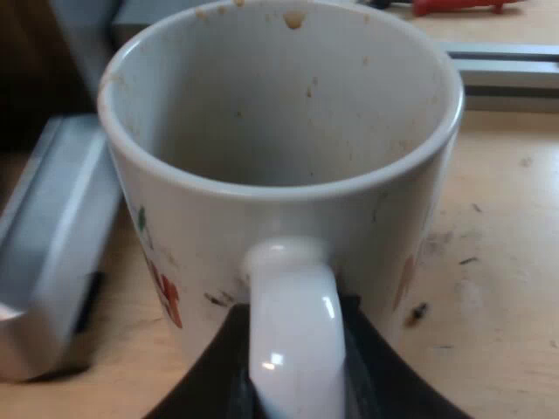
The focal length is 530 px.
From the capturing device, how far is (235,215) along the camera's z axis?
101 mm

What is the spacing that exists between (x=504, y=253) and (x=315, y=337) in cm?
22.3

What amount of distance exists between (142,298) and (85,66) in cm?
12.2

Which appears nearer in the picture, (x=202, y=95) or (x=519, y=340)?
(x=202, y=95)

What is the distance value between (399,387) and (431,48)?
3.73 inches

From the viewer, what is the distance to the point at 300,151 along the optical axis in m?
0.18

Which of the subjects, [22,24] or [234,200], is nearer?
[234,200]

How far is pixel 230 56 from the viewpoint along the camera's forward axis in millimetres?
158

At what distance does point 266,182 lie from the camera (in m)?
0.18

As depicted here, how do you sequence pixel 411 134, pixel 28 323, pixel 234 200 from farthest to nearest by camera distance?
pixel 28 323 → pixel 411 134 → pixel 234 200

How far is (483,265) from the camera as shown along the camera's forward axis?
28.0 centimetres

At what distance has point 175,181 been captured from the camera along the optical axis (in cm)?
10.2

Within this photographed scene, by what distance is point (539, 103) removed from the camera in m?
0.34

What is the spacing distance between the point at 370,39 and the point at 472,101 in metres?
0.22

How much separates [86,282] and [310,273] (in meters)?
0.18

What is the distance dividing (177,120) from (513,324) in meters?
0.19

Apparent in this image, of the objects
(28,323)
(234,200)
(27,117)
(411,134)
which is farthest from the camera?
(27,117)

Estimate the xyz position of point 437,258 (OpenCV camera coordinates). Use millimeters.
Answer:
(80, 21, 284)

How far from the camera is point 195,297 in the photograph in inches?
4.95

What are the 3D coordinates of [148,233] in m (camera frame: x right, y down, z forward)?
(-0.032, 0.003, 0.122)

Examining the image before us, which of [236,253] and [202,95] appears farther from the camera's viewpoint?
[202,95]

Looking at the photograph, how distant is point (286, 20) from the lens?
0.15 meters

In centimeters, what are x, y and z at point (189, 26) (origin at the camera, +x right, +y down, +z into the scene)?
(-2.7, -5.2, 14.6)
